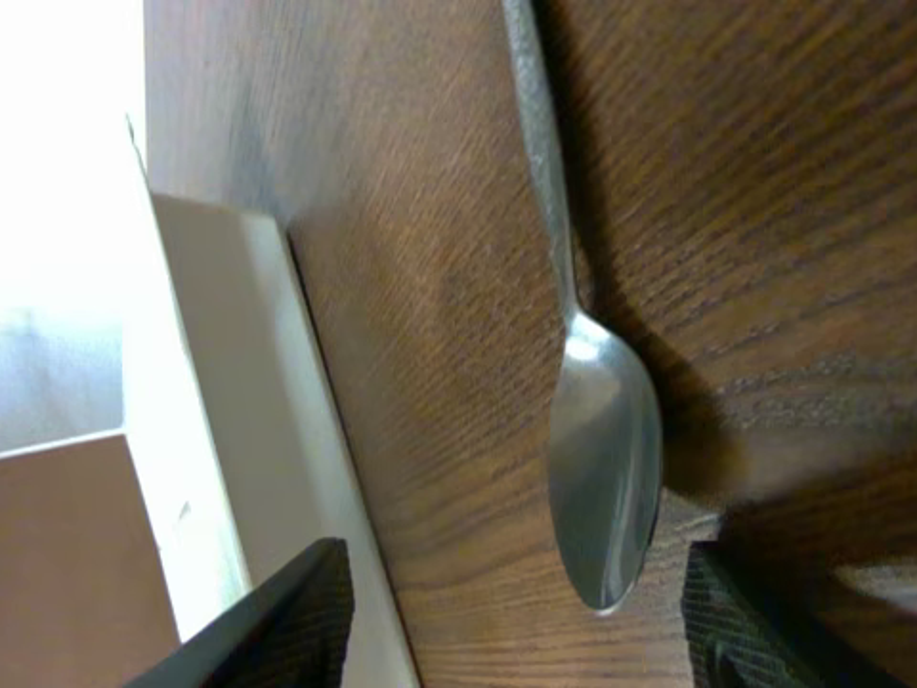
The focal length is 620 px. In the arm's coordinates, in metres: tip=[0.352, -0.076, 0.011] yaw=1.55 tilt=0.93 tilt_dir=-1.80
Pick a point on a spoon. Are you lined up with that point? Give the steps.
Spoon: pixel (606, 451)
Spot straight below the gripper: (586, 535)
Gap right in the picture ≈ 0.003 m
Gap up in the picture ≈ 0.016 m
Picture right, in the arm's axes = (cos(yaw), sin(yaw)) = (cos(1.55), sin(1.55)) = (0.021, 1.000)
Picture up, in the arm's axes = (-sin(yaw), cos(yaw)) = (-1.000, 0.021)
Move = gap right · picture right + gap up · picture up = 0.003 · (0.021, 1.000) + 0.016 · (-1.000, 0.021) = (-0.016, 0.003) m
Target = tip + move = (0.352, -0.076) + (-0.016, 0.003) = (0.336, -0.073) m
Distance to move = √((-0.016)² + 0.003²) = 0.016 m
Lined up (within 0.02 m)? 0.016 < 0.02, so yes
